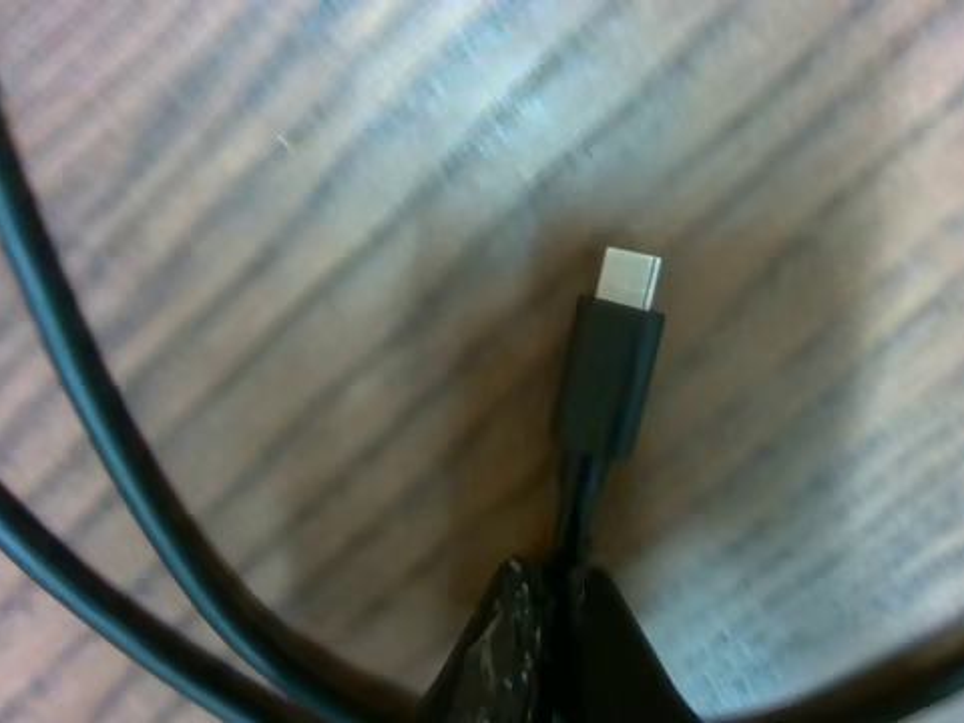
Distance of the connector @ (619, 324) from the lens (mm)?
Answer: 83 mm
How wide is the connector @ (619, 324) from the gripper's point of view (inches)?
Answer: 0.4 in
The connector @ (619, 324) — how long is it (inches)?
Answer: 1.1 in
